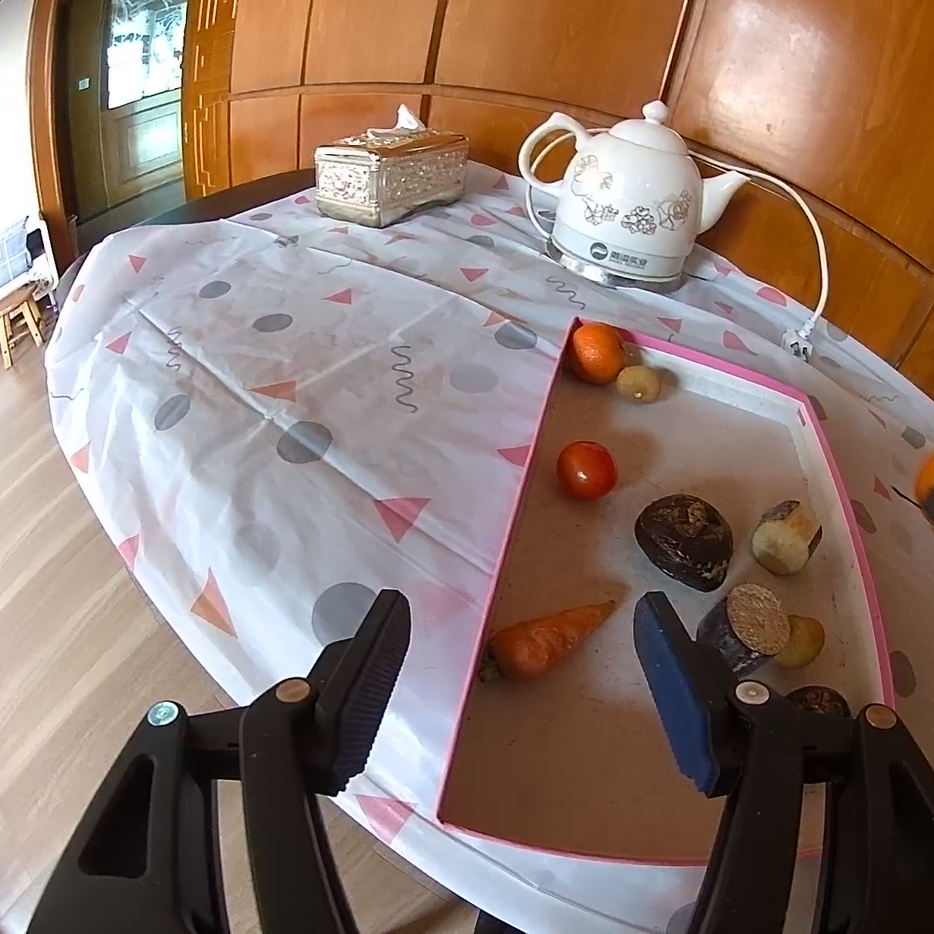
- Which side border of the image, left or right, has more space between it and the pale round fruit at (639, 383)?
- left
- Is `depth(the pale round fruit at (639, 383)) - depth(the carrot)` negative or positive?
- positive
- With equal real widths, which would appear wider in the image: the pale round fruit at (639, 383) or the carrot?
- the carrot
